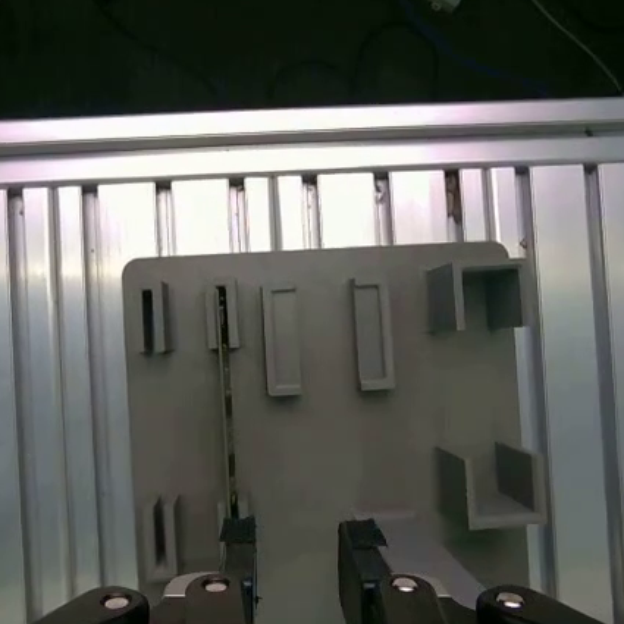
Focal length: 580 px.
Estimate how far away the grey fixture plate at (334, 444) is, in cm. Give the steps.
Actual size ~ 19.8 cm
Edge pixels: (134, 464), (518, 446)
Apparent size = sqrt((518 - 134)**2 + (464 - 446)**2) = 384 px
Depth = focal length * actual size / apparent size = 580 * 19.8 / 384 = 29.9 cm
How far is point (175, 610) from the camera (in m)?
0.107
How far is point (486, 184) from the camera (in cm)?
32.4
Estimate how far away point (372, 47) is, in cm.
116.2
